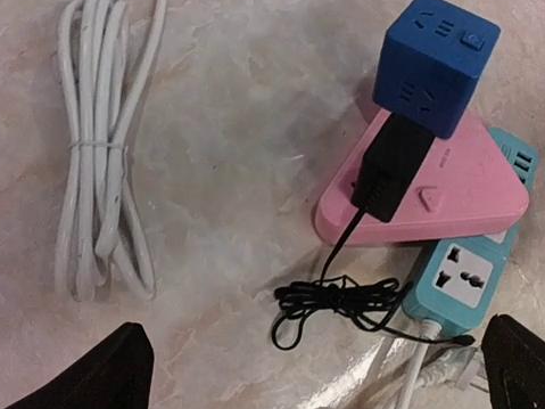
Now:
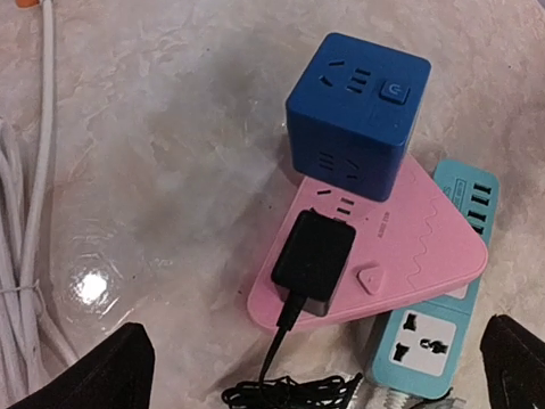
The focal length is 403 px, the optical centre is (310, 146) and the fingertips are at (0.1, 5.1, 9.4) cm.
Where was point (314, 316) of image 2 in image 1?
[378, 221]
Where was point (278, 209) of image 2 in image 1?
[350, 136]
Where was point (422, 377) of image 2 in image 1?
[460, 306]
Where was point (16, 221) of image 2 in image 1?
[118, 92]
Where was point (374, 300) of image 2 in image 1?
[432, 217]
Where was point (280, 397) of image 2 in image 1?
[334, 294]
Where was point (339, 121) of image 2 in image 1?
[428, 52]
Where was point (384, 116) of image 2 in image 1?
[463, 56]
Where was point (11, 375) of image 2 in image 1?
[81, 223]
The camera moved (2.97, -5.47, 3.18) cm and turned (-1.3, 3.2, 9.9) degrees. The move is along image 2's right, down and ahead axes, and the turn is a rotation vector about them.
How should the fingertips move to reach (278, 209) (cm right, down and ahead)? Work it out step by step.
Match in image 1: (350, 136)
Lens distortion: small
With the camera's turn undone = (350, 136) rotated by (1.3, -3.2, -9.9) degrees = (324, 122)
Disparity in y = 122 - 209 = -87 px
Pixels from centre = 122 - 146 = -24 px
Depth = (focal length * move down - pixels from centre * move ahead) / disparity = (403 * (-5.47) - (-24) * 3.18) / (-87) = (-2204.41 - (-76.32)) / (-87) = -2128.09 / (-87) = 24.5 cm
Right of the camera = (x - centre x) * depth / focal length = (278 - 310) * 24.5 / 403 = -1.9 cm
Down from the camera = (y - centre y) * depth / focal length = (209 - 146) * 24.5 / 403 = 3.8 cm
From the fingertips = (right, down, depth) - fingertips = (-1.9, 3.8, 24.5) - (0.1, 5.1, 9.4) = (-2.0, -1.3, 15.1) cm
If I closed now, would that point be between the fingertips? no
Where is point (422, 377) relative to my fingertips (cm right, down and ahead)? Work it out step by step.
Match in image 1: (460, 306)
Lens distortion: too large to triangulate
Depth by eye ≈ 19.6 cm
Right of the camera ≈ 6.3 cm
Down from the camera ≈ 13.1 cm
From the fingertips = (right, down, depth) - fingertips = (6.3, 13.1, 19.6) - (0.1, 5.1, 9.4) = (6.2, 8.0, 10.2) cm
If I closed now, would that point be between the fingertips? no
